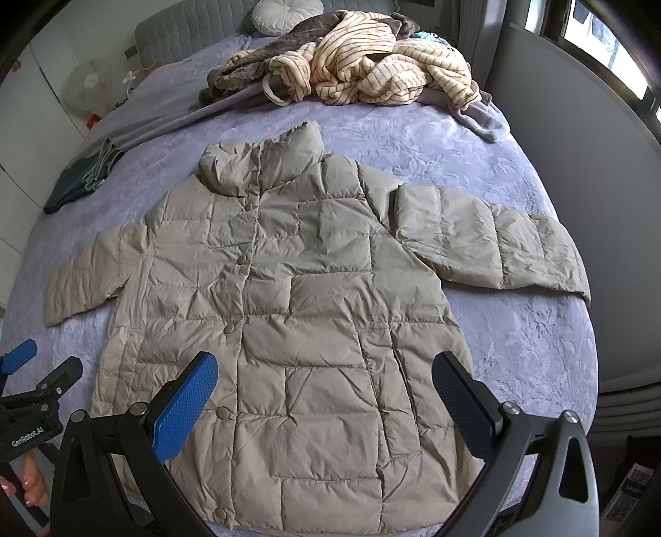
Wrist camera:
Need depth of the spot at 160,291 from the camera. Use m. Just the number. 0.335
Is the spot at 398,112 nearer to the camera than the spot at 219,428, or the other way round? spot at 219,428
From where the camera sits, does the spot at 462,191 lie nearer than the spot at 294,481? Nope
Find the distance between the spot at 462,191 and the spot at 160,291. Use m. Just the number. 0.527
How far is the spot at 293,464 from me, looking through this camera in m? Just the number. 0.216
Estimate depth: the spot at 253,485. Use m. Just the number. 0.202
